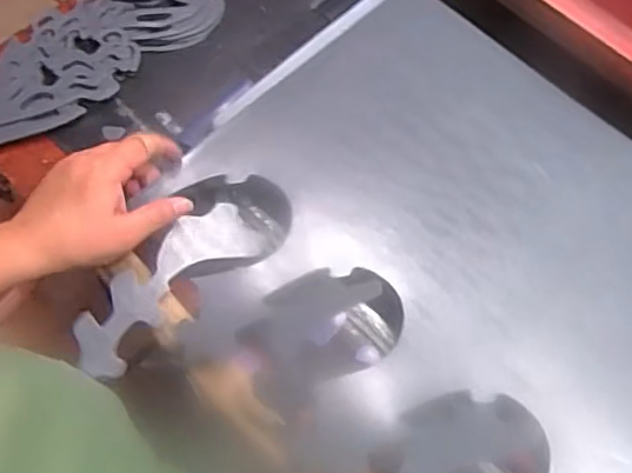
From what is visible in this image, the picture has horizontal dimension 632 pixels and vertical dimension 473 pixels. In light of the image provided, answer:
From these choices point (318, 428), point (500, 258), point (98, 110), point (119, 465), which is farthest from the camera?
point (98, 110)

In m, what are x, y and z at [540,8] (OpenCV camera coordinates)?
(0.180, -0.183, 0.546)

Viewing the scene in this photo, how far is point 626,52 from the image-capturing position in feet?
1.736

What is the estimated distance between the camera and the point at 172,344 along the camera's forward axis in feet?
1.642

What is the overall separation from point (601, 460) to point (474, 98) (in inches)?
11.84

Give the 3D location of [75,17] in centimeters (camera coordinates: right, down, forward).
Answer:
(-22.9, -20.9, 64.4)

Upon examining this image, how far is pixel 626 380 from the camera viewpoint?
49.2 cm

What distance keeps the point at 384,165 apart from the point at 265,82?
12.8cm

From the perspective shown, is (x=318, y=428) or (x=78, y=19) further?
(x=78, y=19)

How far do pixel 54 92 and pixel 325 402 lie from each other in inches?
14.50

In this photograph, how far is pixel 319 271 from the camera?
51.7 cm

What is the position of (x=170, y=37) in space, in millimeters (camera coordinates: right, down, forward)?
(-138, -189, 639)

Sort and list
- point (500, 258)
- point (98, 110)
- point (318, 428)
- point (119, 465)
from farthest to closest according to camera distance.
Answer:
point (98, 110)
point (500, 258)
point (318, 428)
point (119, 465)

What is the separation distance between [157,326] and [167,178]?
0.116 metres

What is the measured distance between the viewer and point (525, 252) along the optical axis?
0.527m

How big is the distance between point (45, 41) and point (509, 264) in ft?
1.523

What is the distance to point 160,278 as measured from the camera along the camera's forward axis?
0.518 metres

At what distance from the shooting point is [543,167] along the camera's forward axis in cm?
56.3

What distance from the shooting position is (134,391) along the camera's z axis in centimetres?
48.4

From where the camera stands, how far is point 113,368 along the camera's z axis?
48.9 cm

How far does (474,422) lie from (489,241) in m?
0.141

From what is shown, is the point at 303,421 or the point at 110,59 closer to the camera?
the point at 303,421

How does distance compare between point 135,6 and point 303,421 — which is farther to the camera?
point 135,6
